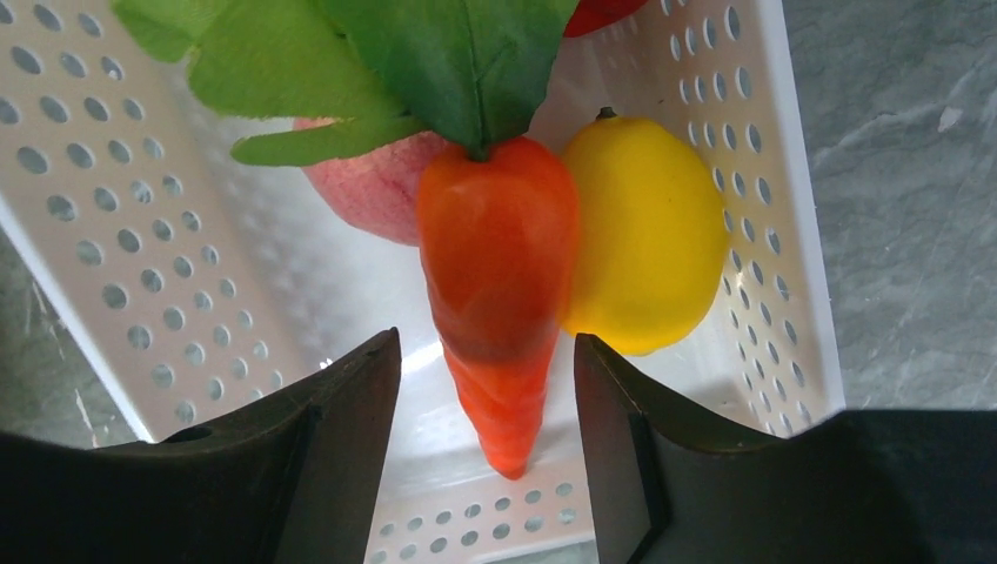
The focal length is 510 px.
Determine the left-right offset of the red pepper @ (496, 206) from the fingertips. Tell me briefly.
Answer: Close to 3 millimetres to the right.
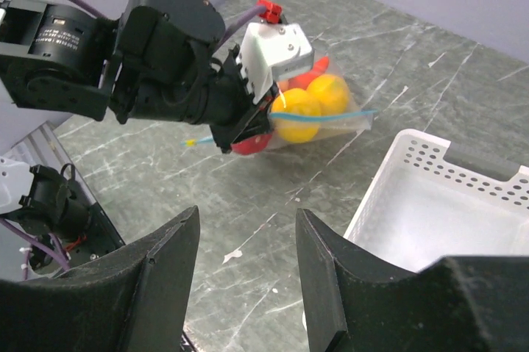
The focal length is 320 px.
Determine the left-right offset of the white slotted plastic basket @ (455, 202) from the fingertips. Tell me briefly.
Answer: Close to 286 millimetres to the right.
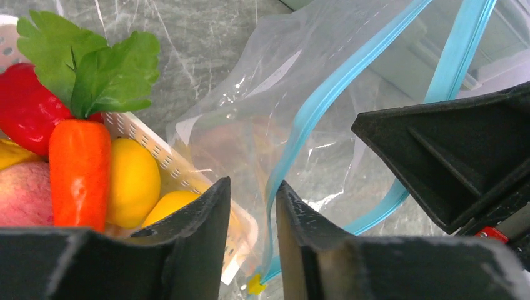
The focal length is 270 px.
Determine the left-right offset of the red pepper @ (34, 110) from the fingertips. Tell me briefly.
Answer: Close to 184 millimetres to the left.
